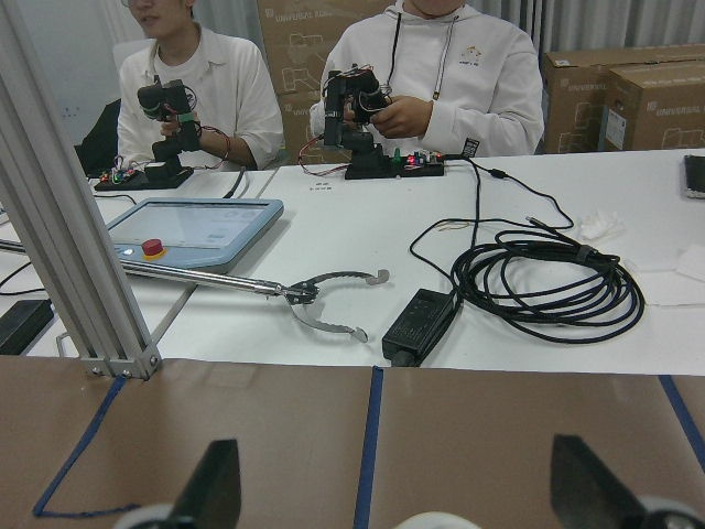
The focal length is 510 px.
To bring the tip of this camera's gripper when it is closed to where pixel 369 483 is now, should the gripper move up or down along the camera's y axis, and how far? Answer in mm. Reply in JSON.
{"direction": "down", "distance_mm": 100}

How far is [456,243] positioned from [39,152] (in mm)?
566

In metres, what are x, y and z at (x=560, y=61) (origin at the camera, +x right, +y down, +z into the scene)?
(1.084, -1.074, 2.701)

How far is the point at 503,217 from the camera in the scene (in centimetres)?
83.1

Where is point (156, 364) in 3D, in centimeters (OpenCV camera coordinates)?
(-18.8, 9.5, 48.6)

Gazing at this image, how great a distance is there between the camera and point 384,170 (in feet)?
3.349

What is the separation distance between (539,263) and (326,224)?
0.353m

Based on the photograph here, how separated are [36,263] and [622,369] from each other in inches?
22.22

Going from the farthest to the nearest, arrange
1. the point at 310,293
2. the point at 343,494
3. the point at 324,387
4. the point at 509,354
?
the point at 310,293, the point at 509,354, the point at 324,387, the point at 343,494

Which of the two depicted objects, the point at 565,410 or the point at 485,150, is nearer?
the point at 565,410

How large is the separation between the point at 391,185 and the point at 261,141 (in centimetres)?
56.2

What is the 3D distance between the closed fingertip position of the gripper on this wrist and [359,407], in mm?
274

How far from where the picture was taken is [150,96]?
1021mm

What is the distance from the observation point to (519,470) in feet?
1.198

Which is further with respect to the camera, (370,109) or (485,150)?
(485,150)

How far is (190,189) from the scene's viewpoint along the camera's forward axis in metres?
1.064

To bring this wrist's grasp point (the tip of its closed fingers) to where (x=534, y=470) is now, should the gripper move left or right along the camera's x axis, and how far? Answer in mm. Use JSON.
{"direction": "right", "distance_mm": 116}

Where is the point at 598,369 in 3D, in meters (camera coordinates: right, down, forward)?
(0.257, 0.111, 0.540)

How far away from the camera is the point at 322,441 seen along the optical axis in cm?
40.3

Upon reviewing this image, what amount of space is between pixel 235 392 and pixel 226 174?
74.1 centimetres

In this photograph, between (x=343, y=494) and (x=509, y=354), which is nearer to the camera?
(x=343, y=494)

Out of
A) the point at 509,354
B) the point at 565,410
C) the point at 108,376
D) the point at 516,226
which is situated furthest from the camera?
the point at 516,226

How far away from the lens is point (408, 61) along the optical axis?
1250mm

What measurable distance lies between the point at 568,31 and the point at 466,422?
306.9 centimetres

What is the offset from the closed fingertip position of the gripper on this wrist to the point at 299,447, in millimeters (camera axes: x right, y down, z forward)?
(-55, 86, 240)

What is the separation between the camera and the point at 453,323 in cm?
62.1

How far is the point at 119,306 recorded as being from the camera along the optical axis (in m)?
0.438
